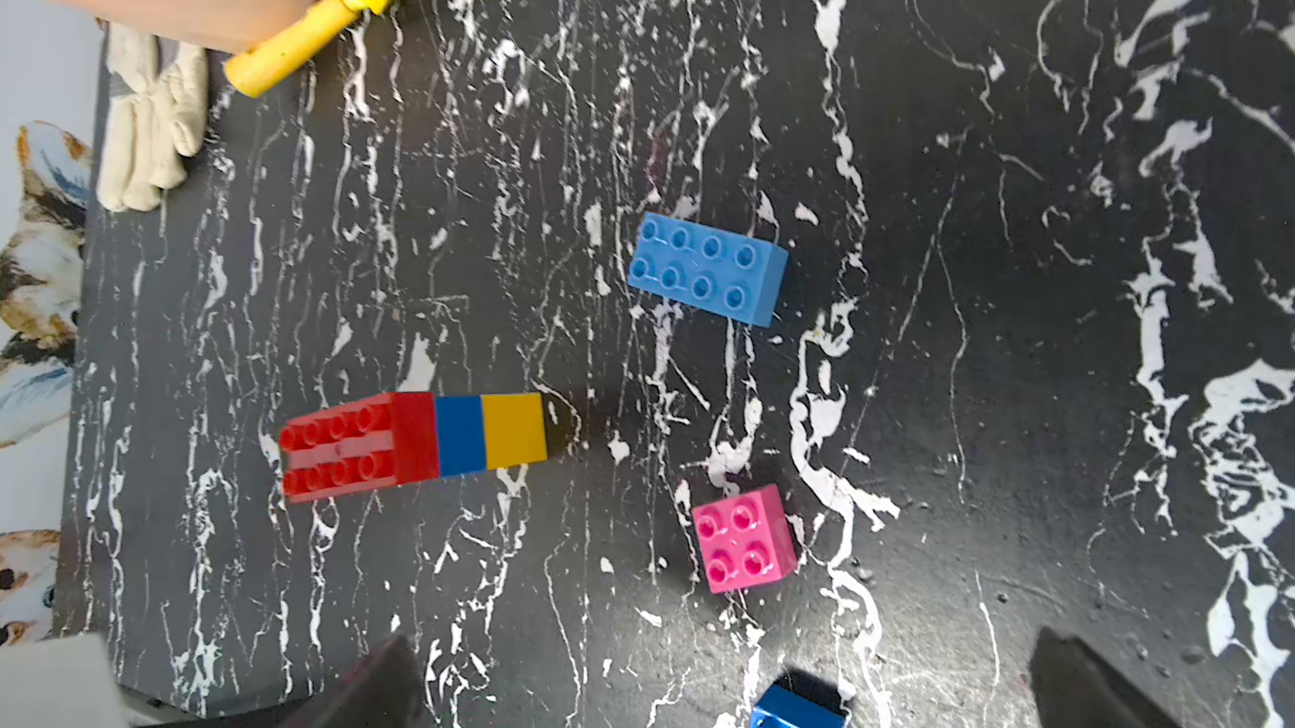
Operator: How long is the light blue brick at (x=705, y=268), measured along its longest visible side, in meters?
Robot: It's 0.067m long.
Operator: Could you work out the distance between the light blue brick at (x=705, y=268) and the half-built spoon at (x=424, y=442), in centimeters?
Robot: Close to 12.6cm.
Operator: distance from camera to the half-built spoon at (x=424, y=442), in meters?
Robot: Roughly 0.239m.
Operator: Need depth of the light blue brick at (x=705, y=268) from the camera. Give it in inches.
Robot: About 10.3in from the camera.
